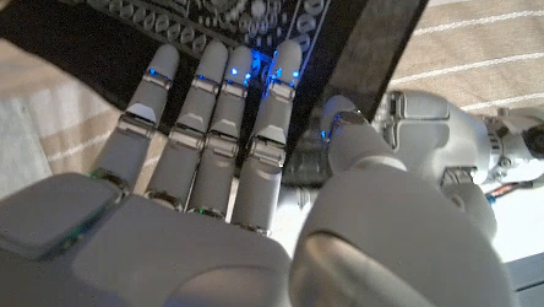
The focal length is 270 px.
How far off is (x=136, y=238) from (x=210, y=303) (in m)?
0.02

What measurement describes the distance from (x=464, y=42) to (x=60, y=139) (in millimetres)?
1121

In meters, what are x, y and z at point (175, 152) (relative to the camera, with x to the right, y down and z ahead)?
(-0.038, 0.000, 0.102)

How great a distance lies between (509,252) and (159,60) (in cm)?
113.0

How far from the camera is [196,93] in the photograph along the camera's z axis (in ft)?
0.39

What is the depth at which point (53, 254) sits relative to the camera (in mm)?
51

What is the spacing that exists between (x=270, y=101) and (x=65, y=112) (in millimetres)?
787

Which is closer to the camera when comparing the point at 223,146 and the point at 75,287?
the point at 75,287

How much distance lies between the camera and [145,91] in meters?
0.11

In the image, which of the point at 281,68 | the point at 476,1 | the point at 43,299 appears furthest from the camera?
the point at 476,1

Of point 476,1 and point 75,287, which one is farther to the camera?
point 476,1

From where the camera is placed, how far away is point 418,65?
0.78 metres

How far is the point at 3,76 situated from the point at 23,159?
0.34 meters

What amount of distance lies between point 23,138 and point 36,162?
6.7 cm

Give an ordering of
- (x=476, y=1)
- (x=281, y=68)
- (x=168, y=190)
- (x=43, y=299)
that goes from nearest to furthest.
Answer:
(x=43, y=299) → (x=168, y=190) → (x=281, y=68) → (x=476, y=1)

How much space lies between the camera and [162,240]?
63 mm

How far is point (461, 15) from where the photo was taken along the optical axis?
2.555 feet

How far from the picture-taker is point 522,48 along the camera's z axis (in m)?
0.82

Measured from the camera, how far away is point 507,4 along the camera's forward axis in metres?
0.79

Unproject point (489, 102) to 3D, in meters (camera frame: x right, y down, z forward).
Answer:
(0.597, -0.132, 0.835)

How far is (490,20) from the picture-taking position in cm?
79.4

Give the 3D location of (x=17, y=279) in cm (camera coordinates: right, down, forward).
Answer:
(-4.7, 2.2, 4.5)

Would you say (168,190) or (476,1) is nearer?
(168,190)
